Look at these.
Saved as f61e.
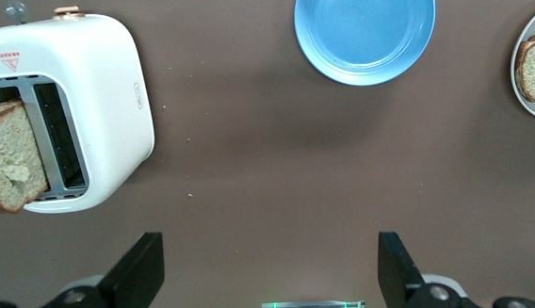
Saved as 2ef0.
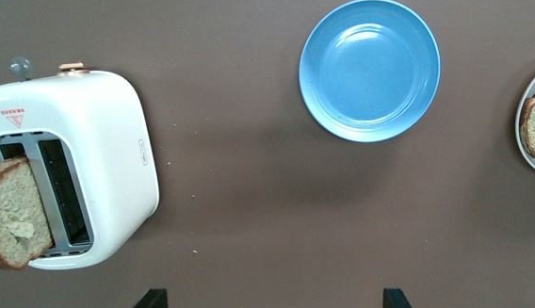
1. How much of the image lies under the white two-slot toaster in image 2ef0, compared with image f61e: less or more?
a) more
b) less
b) less
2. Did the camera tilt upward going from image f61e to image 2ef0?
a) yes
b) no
a) yes
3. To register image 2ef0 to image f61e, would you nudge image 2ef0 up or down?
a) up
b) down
a) up
